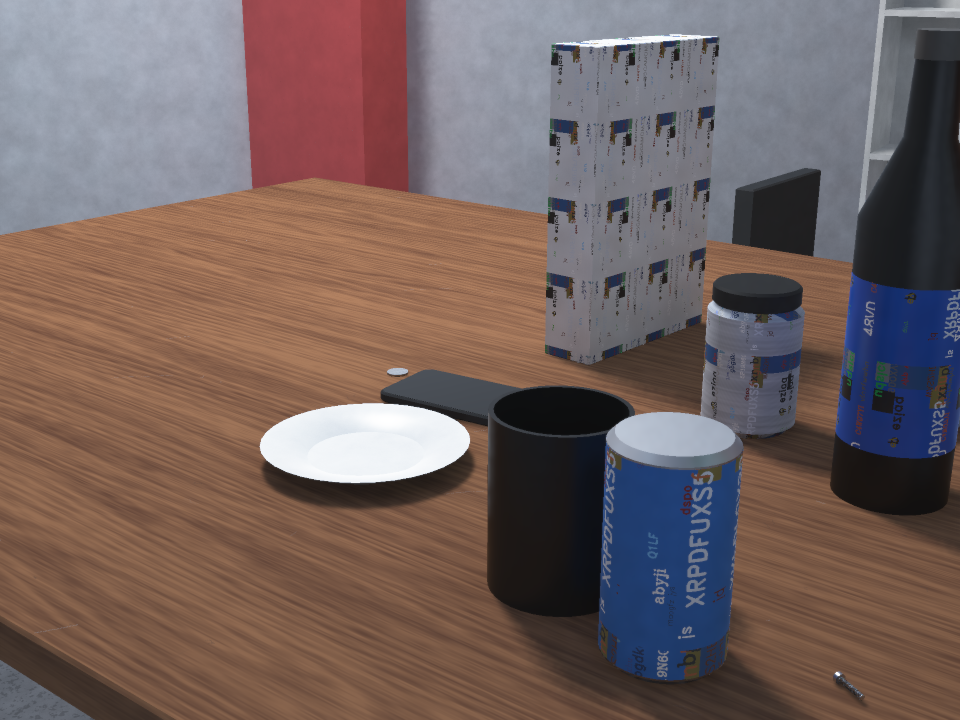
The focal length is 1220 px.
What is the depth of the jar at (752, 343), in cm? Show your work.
Actual size ≈ 12.4 cm
Edges: (744, 437), (759, 273)
Size in pixels = √((759 - 744)² + (437 - 273)²) = 165 px
Distance from the camera = focal length × actual size / size in pixels = 1220 × 12.4 / 165 = 91.7 cm
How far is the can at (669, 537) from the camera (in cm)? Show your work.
Actual size ≈ 13.3 cm
Edges: (664, 683), (675, 412)
Size in pixels = √((675 - 664)² + (683 - 412)²) = 271 px
Distance from the camera = focal length × actual size / size in pixels = 1220 × 13.3 / 271 = 59.9 cm
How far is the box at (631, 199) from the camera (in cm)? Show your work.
Actual size ≈ 27.5 cm
Edges: (628, 349), (635, 37)
Size in pixels = √((635 - 628)² + (349 - 37)²) = 312 px
Distance from the camera = focal length × actual size / size in pixels = 1220 × 27.5 / 312 = 107.5 cm
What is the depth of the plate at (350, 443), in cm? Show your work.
Actual size ≈ 14.7 cm
Edges: (260, 443), (468, 443)
Size in pixels = 468 - 260 = 208 px
Distance from the camera = focal length × actual size / size in pixels = 1220 × 14.7 / 208 = 86.2 cm
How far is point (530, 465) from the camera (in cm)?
63.9
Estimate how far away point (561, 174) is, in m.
1.04
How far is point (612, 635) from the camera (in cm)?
60.6
